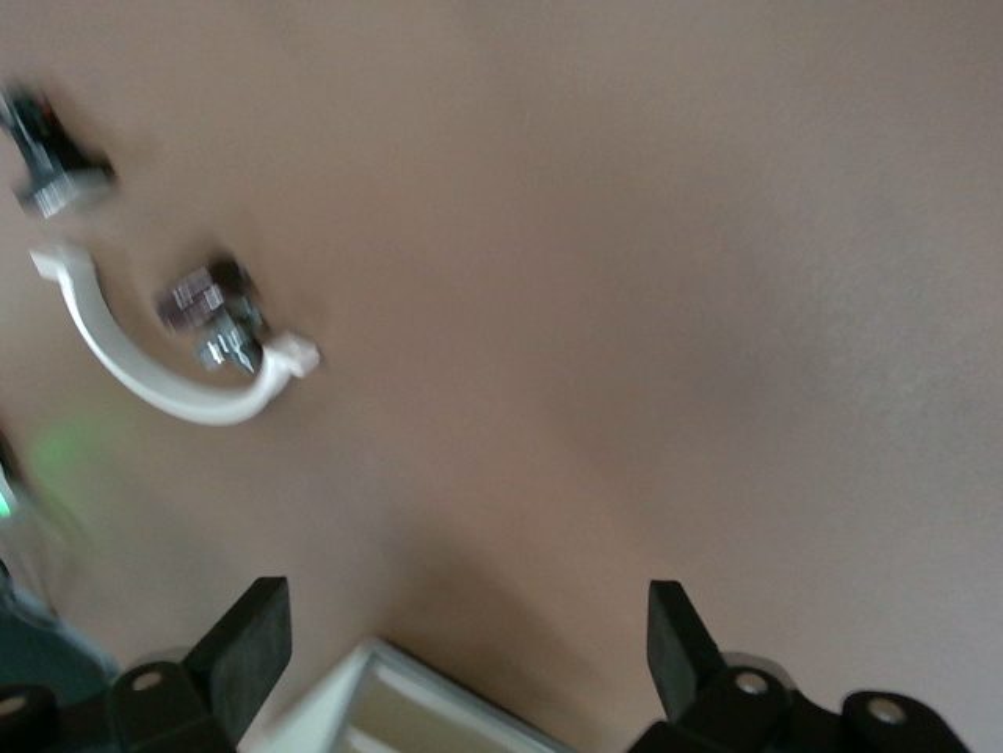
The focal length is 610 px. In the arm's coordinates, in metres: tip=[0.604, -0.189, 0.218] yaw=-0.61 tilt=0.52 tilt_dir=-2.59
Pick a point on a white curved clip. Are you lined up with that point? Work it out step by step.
White curved clip: at (68, 265)
Where the gripper would land: (570, 289)
Offset right in the picture ≈ -0.334 m
Offset up in the picture ≈ -0.002 m
Picture right, in the arm's axes = (cos(yaw), sin(yaw)) = (cos(-0.61), sin(-0.61)) = (0.820, -0.573)
Picture up, in the arm's axes = (-sin(yaw), cos(yaw)) = (0.573, 0.820)
Move = offset right × picture right + offset up × picture up = -0.334 × (0.820, -0.573) + (-0.002) × (0.573, 0.820) = (-0.275, 0.190) m
Target = tip + move = (0.604, -0.189) + (-0.275, 0.190) = (0.329, 0.001) m
Distance to move = √((-0.275)² + 0.190²) = 0.334 m
Lined up (within 0.02 m)? 0.334 ≥ 0.02, so no
